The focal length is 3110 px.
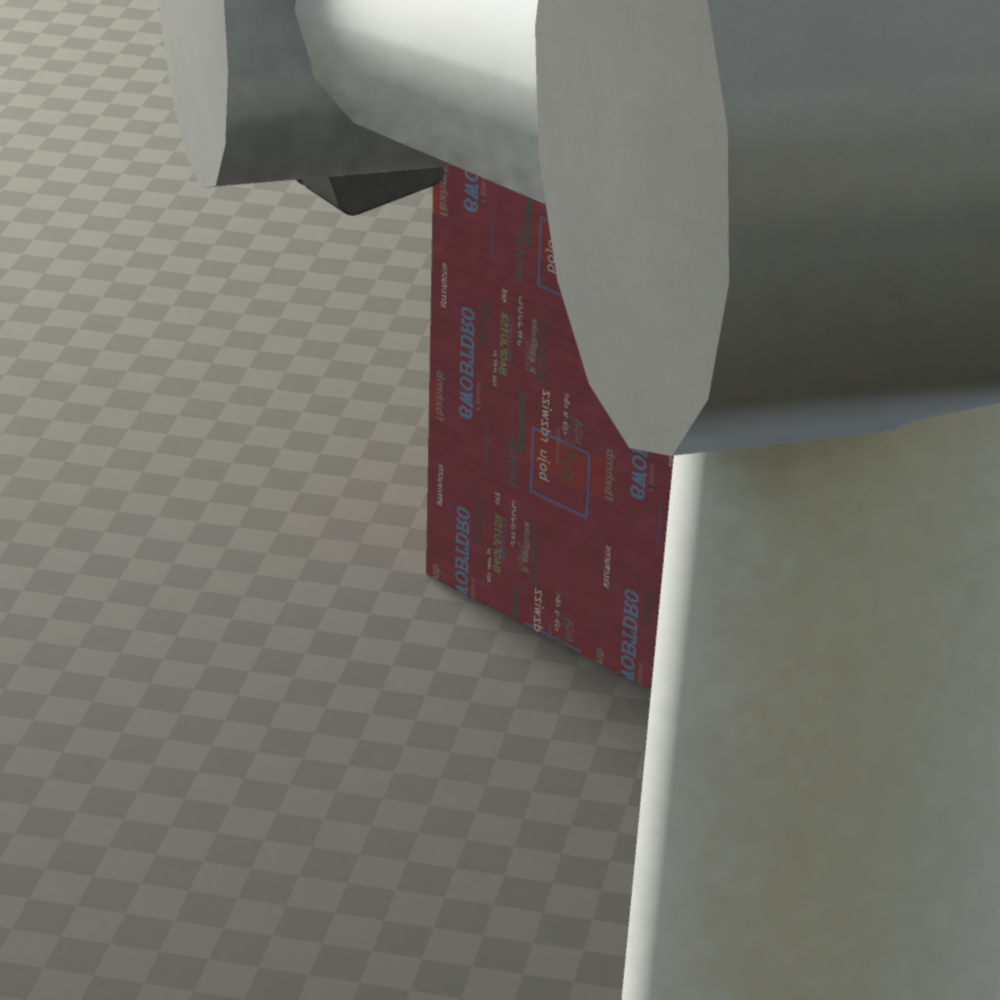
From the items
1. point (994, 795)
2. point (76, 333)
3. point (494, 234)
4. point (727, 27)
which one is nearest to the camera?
point (727, 27)

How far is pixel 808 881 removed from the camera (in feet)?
1.607

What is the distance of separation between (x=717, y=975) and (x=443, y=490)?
1.907 ft

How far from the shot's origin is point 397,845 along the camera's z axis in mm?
966

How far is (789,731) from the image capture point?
1.560ft

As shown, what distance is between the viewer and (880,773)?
1.560 ft

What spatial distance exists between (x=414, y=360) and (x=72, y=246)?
179 mm

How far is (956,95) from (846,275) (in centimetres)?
2.7

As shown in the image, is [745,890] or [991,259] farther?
[745,890]

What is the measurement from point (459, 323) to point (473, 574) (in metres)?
0.095

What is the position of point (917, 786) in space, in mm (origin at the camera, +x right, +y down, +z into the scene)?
(64, 44, 478)

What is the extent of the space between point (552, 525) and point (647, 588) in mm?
43

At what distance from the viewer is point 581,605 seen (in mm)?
1054

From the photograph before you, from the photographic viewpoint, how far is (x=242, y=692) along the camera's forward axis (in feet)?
3.405

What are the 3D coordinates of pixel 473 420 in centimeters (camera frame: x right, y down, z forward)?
(-0.9, -2.7, 105.8)

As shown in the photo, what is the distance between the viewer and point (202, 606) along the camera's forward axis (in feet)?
3.556

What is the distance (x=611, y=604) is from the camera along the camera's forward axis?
104.3 centimetres

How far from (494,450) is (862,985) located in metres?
0.567

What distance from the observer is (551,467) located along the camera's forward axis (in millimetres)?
1039

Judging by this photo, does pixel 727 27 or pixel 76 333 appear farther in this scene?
pixel 76 333

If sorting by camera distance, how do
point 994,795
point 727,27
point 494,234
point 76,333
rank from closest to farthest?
point 727,27, point 994,795, point 494,234, point 76,333

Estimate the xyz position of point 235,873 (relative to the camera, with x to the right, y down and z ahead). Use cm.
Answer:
(-8.1, 11.4, 95.1)
